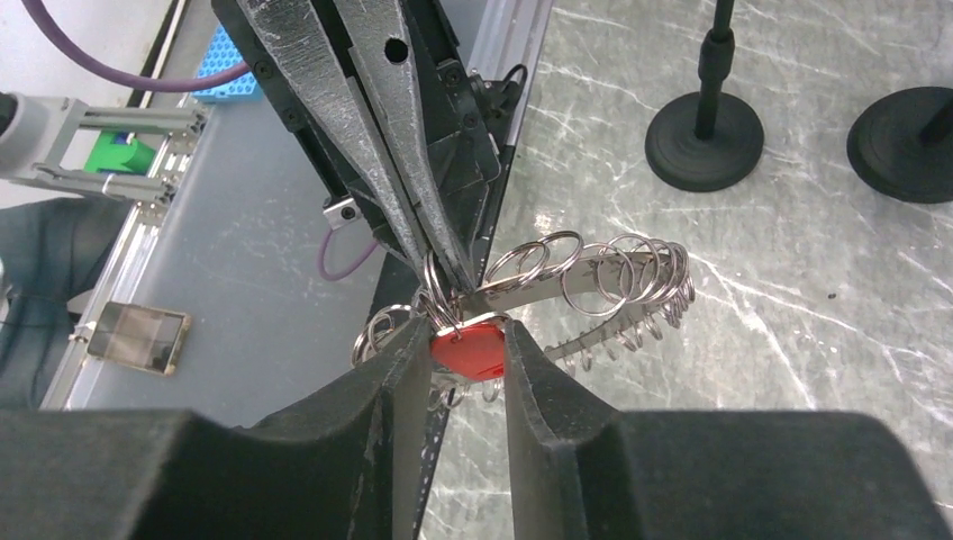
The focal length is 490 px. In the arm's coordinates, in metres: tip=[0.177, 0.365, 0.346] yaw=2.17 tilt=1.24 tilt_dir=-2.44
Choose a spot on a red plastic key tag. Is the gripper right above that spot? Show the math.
Red plastic key tag: pixel (471, 353)
Spot straight below the gripper: (466, 328)
Error right in the image ≈ 0.002 m
Error up in the image ≈ -0.008 m
Image right, in the arm's axes = (cos(yaw), sin(yaw)) = (cos(2.17), sin(2.17)) = (-0.564, 0.826)
Image up, in the arm's axes = (-sin(yaw), cos(yaw)) = (-0.826, -0.564)
Move = error right * image right + error up * image up = 0.002 * (-0.564, 0.826) + (-0.008) * (-0.826, -0.564) = (0.005, 0.006) m
Target = tip + move = (0.177, 0.365) + (0.005, 0.006) = (0.182, 0.371) m
Length of the move = sqrt(0.005^2 + 0.006^2) = 0.008 m
Lined up (within 0.02 m)? 0.008 < 0.02, so yes
